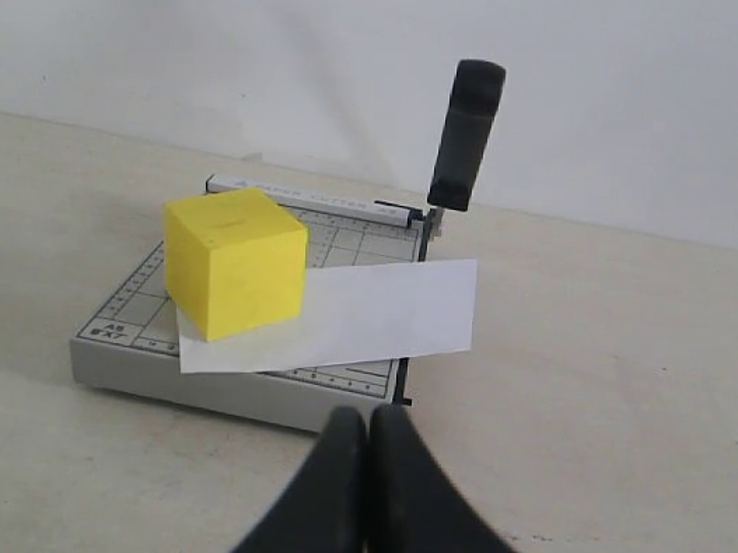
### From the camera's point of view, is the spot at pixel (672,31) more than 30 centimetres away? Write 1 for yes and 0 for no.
1

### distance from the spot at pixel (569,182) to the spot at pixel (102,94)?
47.1 centimetres

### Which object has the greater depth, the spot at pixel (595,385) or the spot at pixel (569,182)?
the spot at pixel (569,182)

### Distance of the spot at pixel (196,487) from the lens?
34.7 centimetres

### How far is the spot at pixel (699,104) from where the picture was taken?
59.4 centimetres

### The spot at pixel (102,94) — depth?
70.2 centimetres

